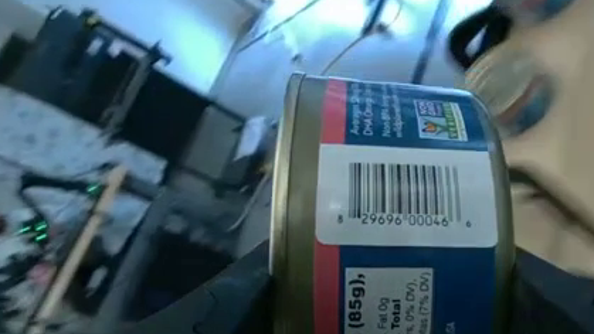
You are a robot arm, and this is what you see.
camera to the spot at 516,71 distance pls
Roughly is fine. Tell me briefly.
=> Roughly 0.4 metres.
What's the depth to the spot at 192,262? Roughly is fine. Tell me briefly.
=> Around 2.9 metres.
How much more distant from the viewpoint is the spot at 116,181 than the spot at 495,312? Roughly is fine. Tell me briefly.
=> It's 2.9 metres farther away.
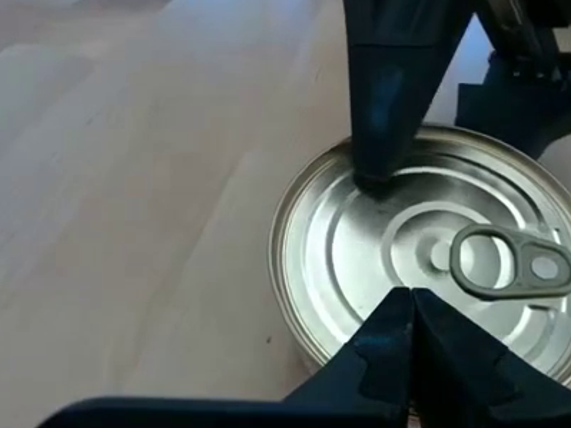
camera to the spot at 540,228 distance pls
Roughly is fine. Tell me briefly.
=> Roughly 0.1 metres.
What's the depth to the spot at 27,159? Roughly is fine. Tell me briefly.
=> Around 0.2 metres.
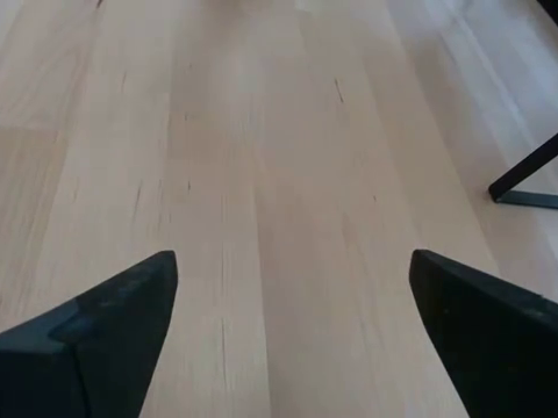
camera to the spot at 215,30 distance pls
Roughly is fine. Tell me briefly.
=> Roughly 0.3 metres.
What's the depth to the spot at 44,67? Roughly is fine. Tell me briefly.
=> Around 0.2 metres.
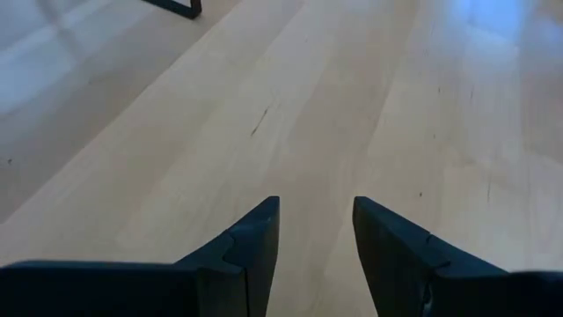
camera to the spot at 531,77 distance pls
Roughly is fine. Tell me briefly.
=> Roughly 0.2 metres.
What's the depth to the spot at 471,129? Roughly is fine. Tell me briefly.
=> Around 0.2 metres.
